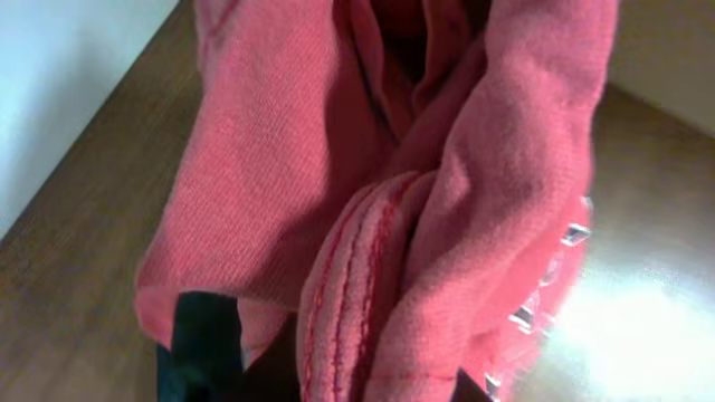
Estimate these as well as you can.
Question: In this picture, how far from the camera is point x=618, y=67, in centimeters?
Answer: Close to 34.2 centimeters.

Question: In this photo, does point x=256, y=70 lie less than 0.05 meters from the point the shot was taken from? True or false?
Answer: false

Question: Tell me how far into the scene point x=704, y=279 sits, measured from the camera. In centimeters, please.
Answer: Roughly 31.6 centimeters.

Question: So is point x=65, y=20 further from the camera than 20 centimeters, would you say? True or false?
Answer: true

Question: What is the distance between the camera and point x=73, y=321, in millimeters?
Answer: The camera is 296 millimeters from point x=73, y=321.

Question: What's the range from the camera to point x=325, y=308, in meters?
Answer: Approximately 0.072 meters.

